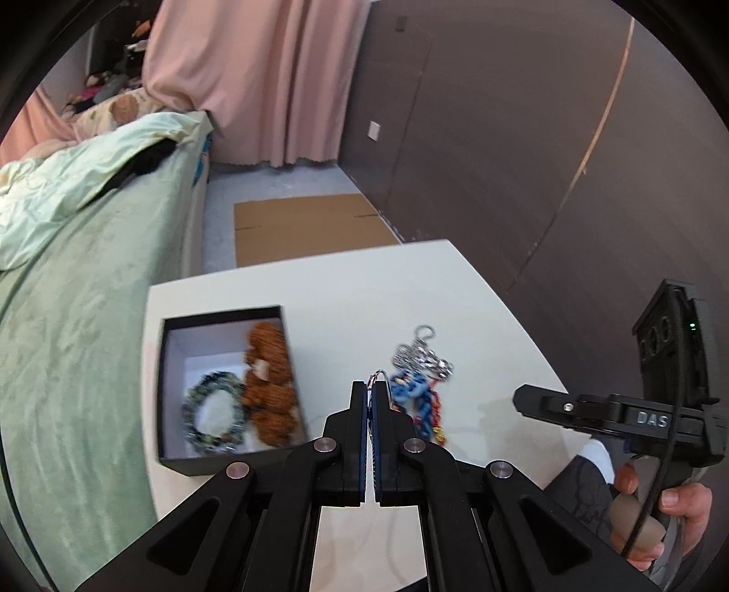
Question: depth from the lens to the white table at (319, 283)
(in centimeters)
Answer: About 32.8 centimeters.

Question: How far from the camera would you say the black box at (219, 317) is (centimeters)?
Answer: About 20.7 centimeters.

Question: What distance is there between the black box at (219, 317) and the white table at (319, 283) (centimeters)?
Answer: About 14.3 centimeters.

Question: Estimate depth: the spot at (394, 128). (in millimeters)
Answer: About 1045 millimeters.

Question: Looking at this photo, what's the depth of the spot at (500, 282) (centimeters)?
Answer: About 76.4 centimeters.

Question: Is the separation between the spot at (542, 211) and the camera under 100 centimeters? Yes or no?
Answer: Yes.

